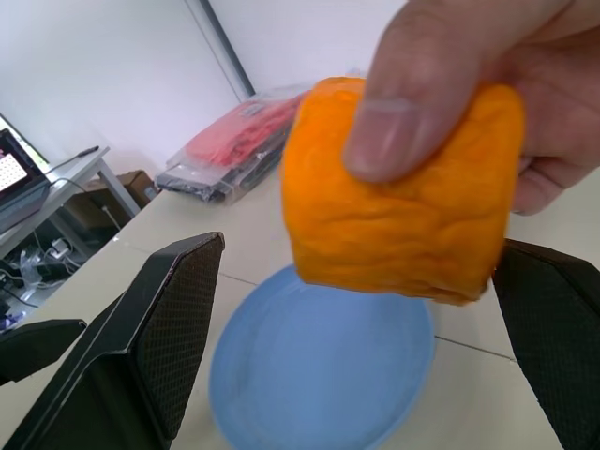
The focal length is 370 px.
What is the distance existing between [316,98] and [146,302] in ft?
0.20

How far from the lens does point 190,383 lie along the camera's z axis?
0.251 ft

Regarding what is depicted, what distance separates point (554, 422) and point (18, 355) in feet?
0.86

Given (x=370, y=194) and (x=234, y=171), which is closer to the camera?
(x=370, y=194)

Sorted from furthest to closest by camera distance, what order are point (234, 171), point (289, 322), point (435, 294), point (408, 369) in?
point (234, 171) → point (289, 322) → point (408, 369) → point (435, 294)

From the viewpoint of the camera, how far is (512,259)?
0.08 metres

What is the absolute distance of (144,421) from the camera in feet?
0.20

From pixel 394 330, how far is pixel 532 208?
187 mm

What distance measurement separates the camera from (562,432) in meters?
0.07

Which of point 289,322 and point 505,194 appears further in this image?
point 289,322

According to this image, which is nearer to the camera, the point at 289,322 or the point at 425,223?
the point at 425,223

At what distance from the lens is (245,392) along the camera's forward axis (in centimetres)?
31.8

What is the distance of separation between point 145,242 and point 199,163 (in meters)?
0.17

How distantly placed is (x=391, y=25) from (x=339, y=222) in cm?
4.2

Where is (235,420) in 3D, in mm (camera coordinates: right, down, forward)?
(-48, 158, 297)

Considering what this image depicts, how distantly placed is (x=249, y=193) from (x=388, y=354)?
1.196ft

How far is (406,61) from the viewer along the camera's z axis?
69 millimetres

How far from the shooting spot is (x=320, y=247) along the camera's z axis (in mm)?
89

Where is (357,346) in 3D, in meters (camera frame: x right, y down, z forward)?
(0.051, 0.101, 0.306)

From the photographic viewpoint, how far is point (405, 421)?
0.25 metres

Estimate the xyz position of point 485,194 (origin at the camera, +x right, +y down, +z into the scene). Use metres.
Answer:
(0.039, -0.006, 0.076)

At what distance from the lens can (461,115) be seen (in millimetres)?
77

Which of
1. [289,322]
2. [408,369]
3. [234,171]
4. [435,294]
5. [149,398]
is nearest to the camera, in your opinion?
[149,398]
